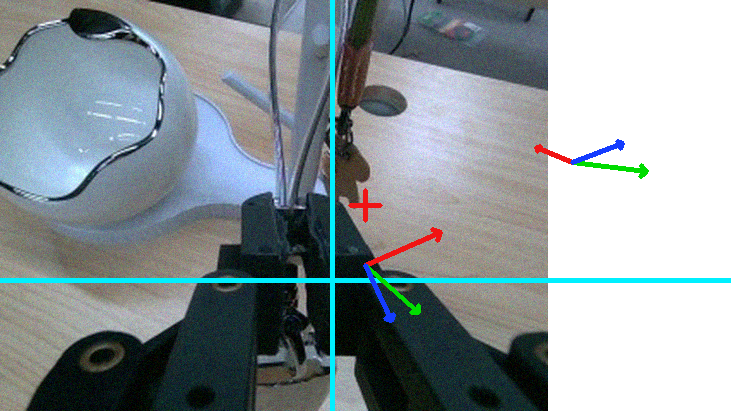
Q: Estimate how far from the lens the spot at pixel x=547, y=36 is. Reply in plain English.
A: It's 1.709 meters away.
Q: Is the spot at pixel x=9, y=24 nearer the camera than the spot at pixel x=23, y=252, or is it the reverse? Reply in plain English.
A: The spot at pixel x=23, y=252.
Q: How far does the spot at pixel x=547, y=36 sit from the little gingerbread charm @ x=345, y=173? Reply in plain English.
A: My estimate is 2.025 meters.
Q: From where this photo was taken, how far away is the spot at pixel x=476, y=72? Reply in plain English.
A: It's about 1.533 meters away.
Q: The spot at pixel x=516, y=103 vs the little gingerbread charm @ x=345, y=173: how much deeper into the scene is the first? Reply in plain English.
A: Roughly 0.137 meters.
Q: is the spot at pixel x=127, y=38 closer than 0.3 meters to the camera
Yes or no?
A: Yes
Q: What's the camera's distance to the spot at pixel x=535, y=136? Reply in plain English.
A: Roughly 0.345 meters from the viewpoint.
